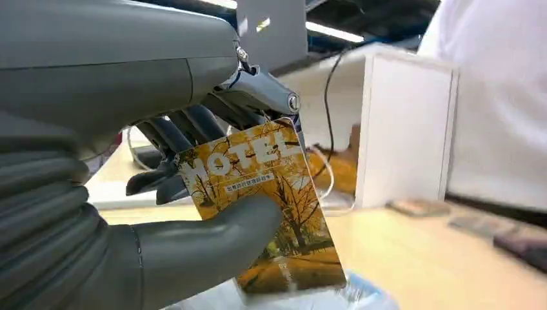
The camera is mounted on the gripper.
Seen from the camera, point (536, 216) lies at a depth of 40 cm.
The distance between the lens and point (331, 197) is 48 cm.
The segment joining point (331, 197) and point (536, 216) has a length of 29 cm.
